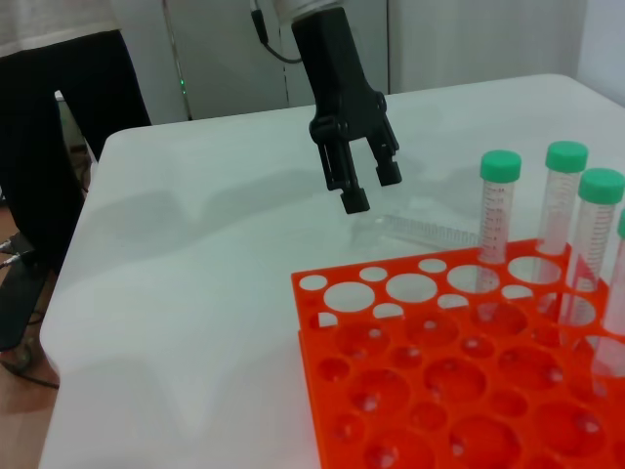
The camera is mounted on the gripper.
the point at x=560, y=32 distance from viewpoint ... 33.8 inches.
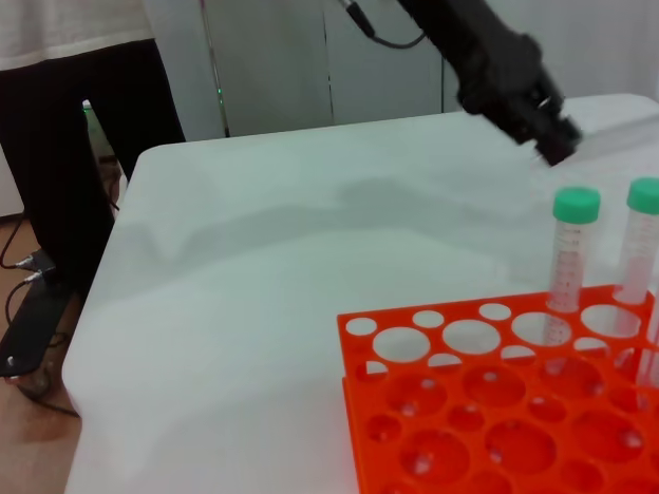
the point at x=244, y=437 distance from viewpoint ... 14.1 inches.
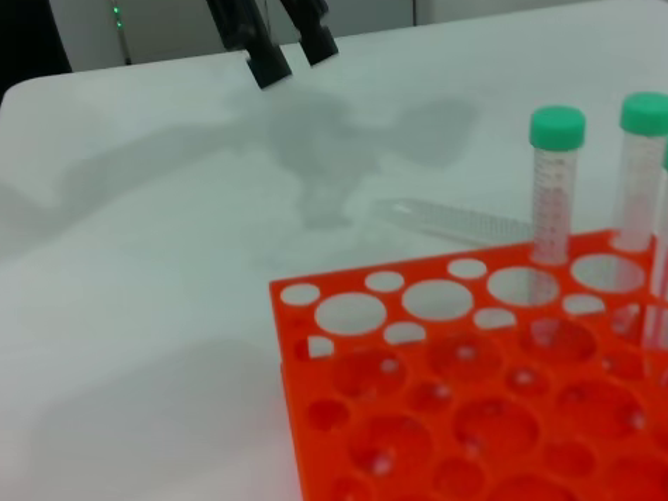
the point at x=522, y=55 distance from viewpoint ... 28.7 inches.
